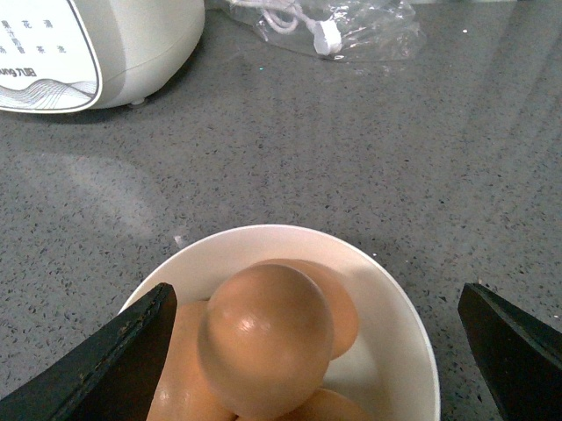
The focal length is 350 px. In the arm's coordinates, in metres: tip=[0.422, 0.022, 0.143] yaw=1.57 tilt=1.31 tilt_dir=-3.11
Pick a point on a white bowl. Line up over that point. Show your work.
White bowl: pixel (379, 385)
Spot straight below the gripper: (309, 293)
Gap right in the picture ≈ 0.027 m
Gap up in the picture ≈ -0.004 m
Picture right, in the arm's axes = (cos(yaw), sin(yaw)) = (cos(1.57), sin(1.57)) = (0.001, 1.000)
Picture up, in the arm's axes = (-sin(yaw), cos(yaw)) = (-1.000, 0.001)
Move = gap right * picture right + gap up * picture up = 0.027 * (0.001, 1.000) + (-0.004) * (-1.000, 0.001) = (0.004, 0.027) m
Goal = tip + move = (0.422, 0.022) + (0.004, 0.027) = (0.426, 0.049) m
Distance to move = sqrt(0.004^2 + 0.027^2) = 0.027 m
Lined up before moving (within 0.02 m)? 0.027 >= 0.02, so no
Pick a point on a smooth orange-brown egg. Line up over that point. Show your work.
Smooth orange-brown egg: pixel (266, 331)
Spot straight below the gripper: (309, 293)
Gap right in the picture ≈ -0.011 m
Gap up in the picture ≈ -0.014 m
Picture right, in the arm's axes = (cos(yaw), sin(yaw)) = (cos(1.57), sin(1.57)) = (0.001, 1.000)
Picture up, in the arm's axes = (-sin(yaw), cos(yaw)) = (-1.000, 0.001)
Move = gap right * picture right + gap up * picture up = -0.011 * (0.001, 1.000) + (-0.014) * (-1.000, 0.001) = (0.014, -0.011) m
Goal = tip + move = (0.422, 0.022) + (0.014, -0.011) = (0.436, 0.011) m
Distance to move = sqrt(0.014^2 + (-0.011)^2) = 0.018 m
Lined up before moving (within 0.02 m)? 0.018 < 0.02, so yes
